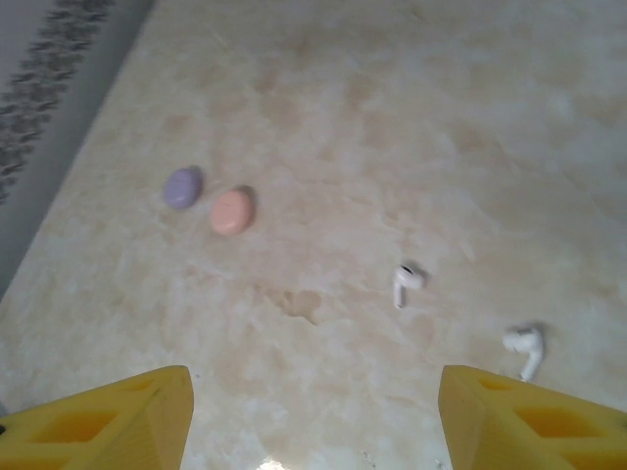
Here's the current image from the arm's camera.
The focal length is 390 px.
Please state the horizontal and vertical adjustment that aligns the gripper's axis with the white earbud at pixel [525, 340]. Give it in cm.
right: 13.2 / down: 8.9
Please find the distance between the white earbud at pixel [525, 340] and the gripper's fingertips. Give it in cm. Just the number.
19.8
